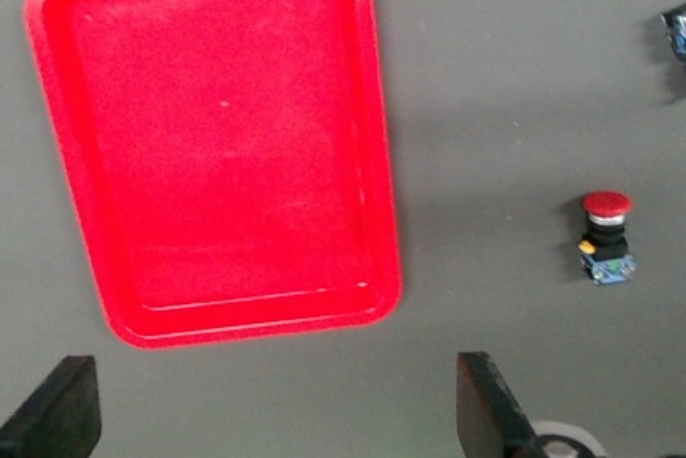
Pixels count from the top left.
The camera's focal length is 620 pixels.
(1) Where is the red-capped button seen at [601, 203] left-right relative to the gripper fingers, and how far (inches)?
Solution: Right 9.9 inches
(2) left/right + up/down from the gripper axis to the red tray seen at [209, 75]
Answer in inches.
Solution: Left 3.1 inches / up 4.1 inches
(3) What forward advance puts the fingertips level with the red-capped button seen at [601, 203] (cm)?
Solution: 36.1 centimeters
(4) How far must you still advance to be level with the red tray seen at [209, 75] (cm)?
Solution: 35.2 centimeters
